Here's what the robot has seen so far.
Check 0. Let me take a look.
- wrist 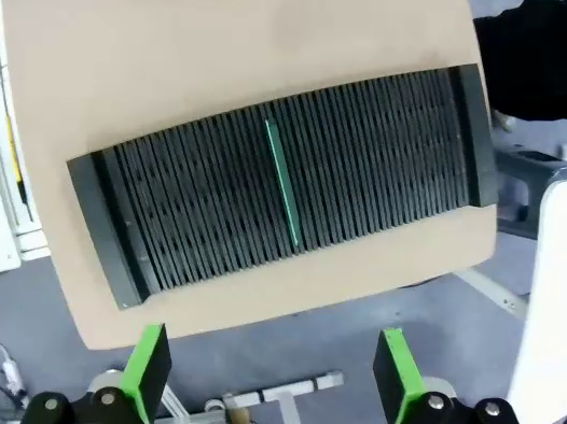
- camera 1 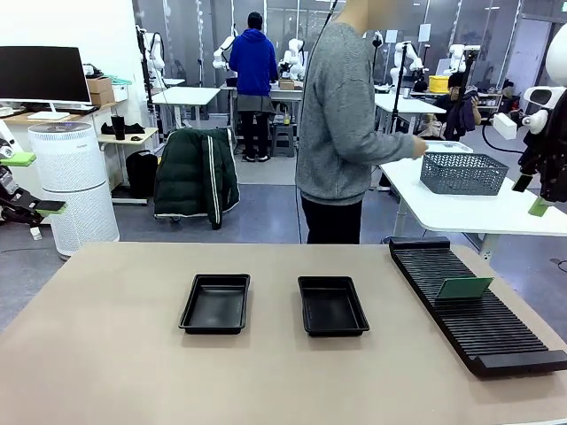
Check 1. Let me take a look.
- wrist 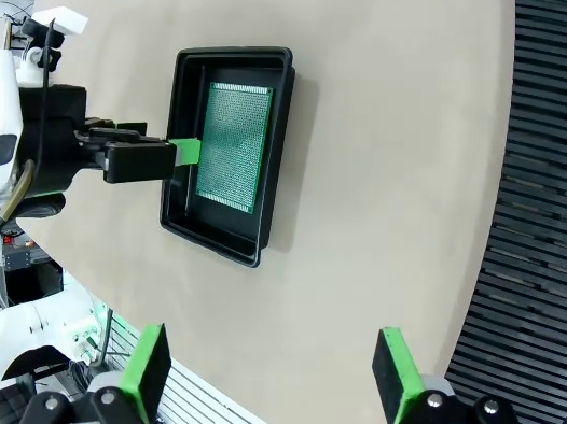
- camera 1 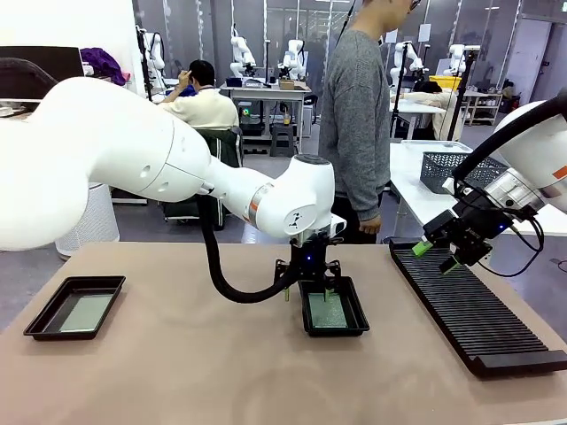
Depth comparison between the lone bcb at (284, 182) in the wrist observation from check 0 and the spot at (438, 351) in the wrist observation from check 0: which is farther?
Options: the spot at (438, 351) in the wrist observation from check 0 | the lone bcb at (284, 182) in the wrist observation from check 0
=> the spot at (438, 351) in the wrist observation from check 0
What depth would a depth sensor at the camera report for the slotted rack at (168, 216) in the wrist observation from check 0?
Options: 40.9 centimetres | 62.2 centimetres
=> 40.9 centimetres
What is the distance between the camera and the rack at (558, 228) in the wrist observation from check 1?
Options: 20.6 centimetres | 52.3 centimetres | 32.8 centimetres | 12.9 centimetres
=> 20.6 centimetres
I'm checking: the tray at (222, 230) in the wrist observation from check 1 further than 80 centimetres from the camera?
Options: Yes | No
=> No
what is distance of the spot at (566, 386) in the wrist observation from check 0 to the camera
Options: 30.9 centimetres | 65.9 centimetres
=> 65.9 centimetres
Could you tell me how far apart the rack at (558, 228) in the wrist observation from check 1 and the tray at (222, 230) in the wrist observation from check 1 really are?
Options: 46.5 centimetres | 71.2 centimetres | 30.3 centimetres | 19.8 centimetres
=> 30.3 centimetres
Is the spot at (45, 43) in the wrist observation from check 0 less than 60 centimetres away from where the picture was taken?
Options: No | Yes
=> Yes
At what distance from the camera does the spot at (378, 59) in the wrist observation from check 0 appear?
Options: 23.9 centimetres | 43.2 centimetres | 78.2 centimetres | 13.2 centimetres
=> 43.2 centimetres
